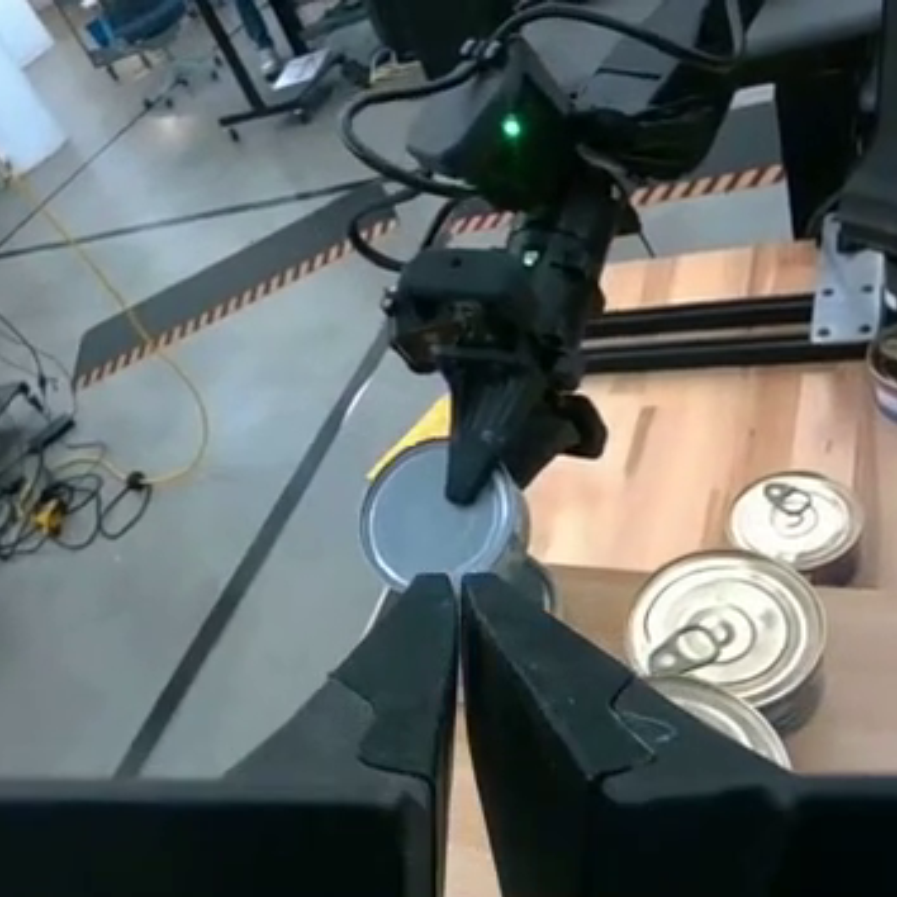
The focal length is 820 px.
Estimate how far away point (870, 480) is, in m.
0.604
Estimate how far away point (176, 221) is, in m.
4.142
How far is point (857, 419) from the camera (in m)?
0.646
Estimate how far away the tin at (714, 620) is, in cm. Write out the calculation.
Actual size ≈ 8.2 cm
Edge pixels: (643, 591), (821, 664)
Size in pixels = √((821 − 643)² + (664 − 591)²) = 192 px
Depth = focal length × actual size ÷ size in pixels = 820 × 8.2 ÷ 192 = 35.0 cm
